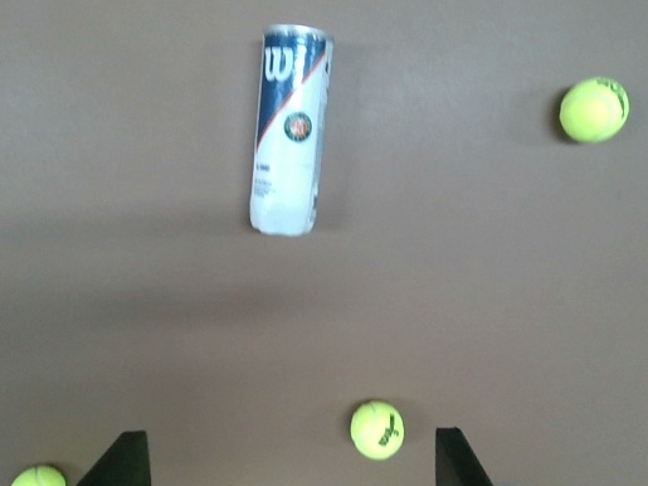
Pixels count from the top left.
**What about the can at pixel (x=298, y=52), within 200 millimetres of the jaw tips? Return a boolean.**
false

